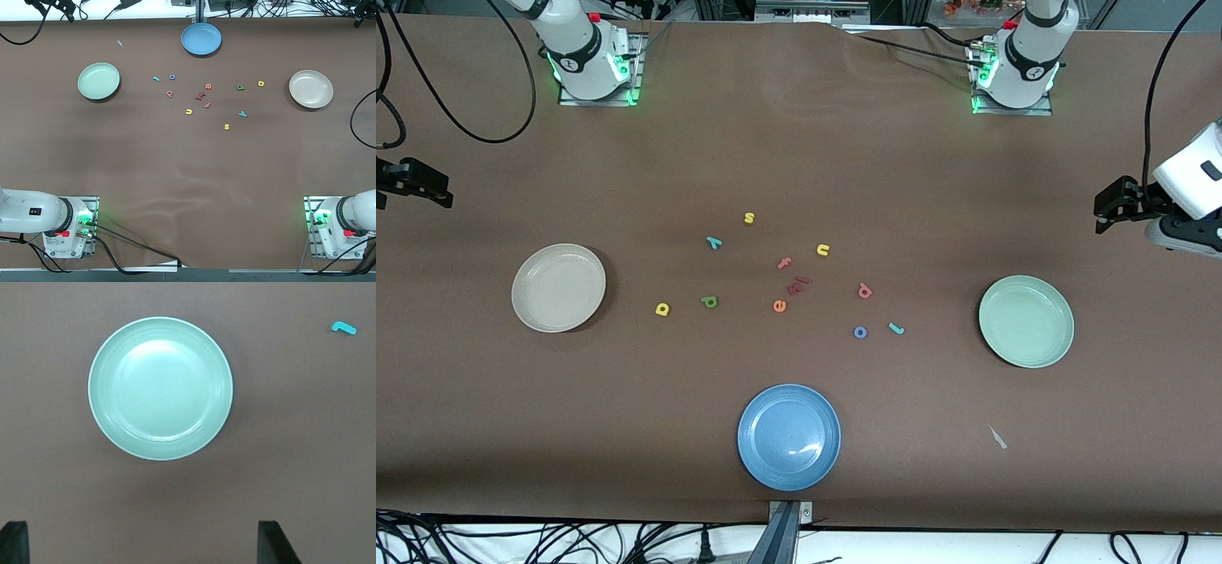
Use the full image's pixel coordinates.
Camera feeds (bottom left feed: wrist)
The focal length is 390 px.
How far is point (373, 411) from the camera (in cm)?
55.0
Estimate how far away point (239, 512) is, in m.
0.57
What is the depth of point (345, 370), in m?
0.55
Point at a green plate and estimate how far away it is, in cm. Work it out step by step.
Pixel: (160, 389)
Edges: (87, 389), (233, 389)
Span in the image = 233 − 87 = 146 px
Physical span ≈ 19.9 cm
Distance from the camera = focal length × physical span ÷ span in the image = 390 × 19.9 ÷ 146 = 53.2 cm
